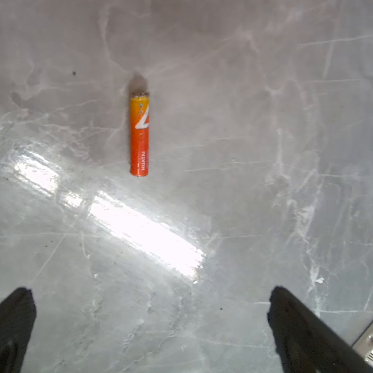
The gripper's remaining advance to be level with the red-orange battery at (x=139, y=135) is 6.6 centimeters.
